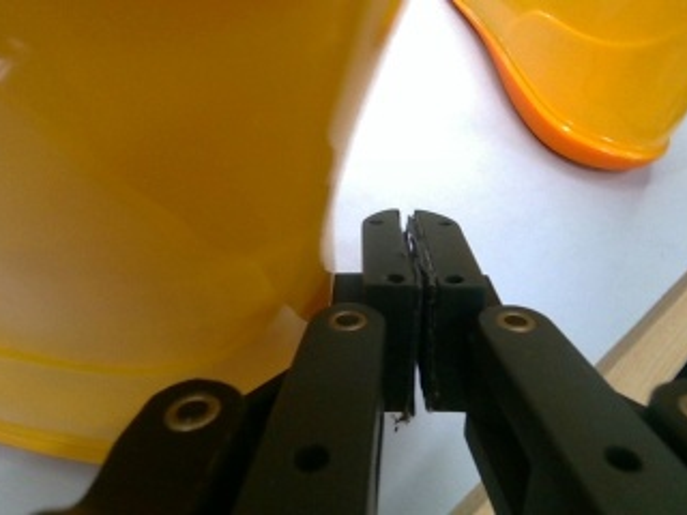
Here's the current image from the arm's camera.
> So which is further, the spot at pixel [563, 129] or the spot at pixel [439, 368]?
Probably the spot at pixel [563, 129].
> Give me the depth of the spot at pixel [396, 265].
I'd say 9.1 cm.
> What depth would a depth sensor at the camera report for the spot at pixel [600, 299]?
It's about 15.7 cm away.
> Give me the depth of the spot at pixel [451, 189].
It's about 18.0 cm away.
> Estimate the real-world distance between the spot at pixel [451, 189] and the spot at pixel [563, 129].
That's roughly 5.7 cm.
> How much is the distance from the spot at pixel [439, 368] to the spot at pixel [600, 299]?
10.2 cm or so.
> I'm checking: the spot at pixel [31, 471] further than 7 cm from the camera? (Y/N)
Y.
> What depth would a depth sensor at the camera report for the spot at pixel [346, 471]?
About 5.0 cm.
